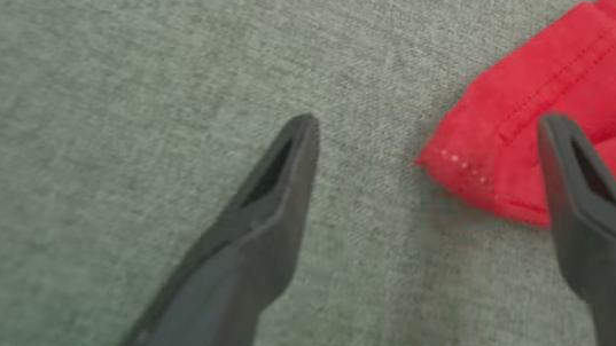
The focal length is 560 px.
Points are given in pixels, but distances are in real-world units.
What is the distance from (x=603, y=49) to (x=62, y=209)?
0.447 feet

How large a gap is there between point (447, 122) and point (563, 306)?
49mm

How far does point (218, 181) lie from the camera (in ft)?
0.374

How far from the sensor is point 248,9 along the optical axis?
129 millimetres

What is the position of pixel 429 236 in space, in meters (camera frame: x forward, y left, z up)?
(0.121, -0.025, -0.014)

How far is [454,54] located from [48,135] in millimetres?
92

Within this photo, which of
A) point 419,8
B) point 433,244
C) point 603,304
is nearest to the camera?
point 603,304

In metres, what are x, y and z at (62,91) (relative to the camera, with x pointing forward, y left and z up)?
(0.112, 0.045, 0.016)

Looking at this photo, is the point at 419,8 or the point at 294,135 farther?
the point at 419,8

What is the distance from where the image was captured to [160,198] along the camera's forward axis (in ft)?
0.362

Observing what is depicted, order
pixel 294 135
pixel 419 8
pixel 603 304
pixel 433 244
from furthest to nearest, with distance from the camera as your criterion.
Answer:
pixel 419 8, pixel 433 244, pixel 294 135, pixel 603 304

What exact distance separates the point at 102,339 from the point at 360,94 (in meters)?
0.067

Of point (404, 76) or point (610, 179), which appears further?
point (404, 76)

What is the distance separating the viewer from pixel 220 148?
116mm

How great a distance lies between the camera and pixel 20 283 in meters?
0.102

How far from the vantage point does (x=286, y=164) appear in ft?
0.304

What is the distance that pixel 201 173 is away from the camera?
11.3 cm

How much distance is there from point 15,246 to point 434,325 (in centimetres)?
7.5

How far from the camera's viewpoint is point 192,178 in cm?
11.3

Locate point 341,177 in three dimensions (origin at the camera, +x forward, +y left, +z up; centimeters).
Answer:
(12.0, -0.7, -0.1)

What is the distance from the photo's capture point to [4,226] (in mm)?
104

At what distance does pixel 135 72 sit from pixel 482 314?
3.37 inches

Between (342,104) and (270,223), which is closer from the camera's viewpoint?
(270,223)
